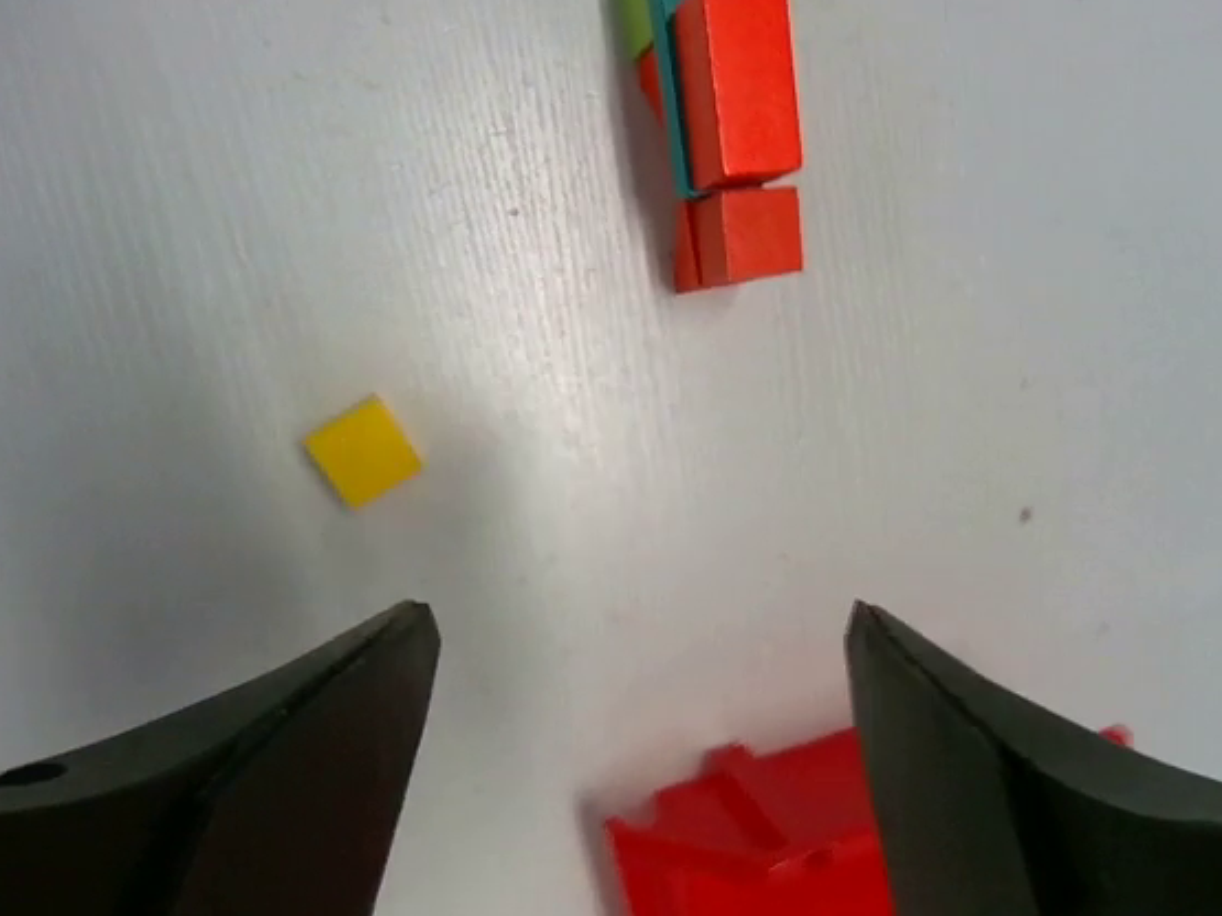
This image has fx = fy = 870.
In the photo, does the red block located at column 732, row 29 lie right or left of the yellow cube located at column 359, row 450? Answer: Right
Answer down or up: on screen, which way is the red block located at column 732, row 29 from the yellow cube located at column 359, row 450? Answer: Up
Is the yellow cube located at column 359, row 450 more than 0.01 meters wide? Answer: Yep
